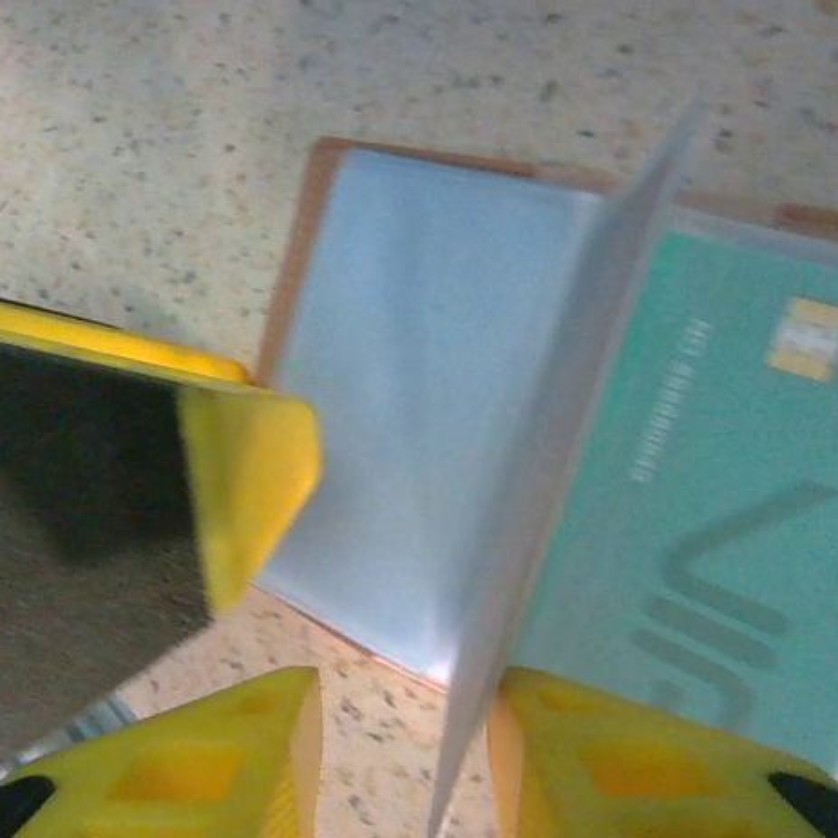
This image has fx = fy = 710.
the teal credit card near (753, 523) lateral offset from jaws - Right: 0.055 m.
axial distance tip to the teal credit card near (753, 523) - 0.026 m.
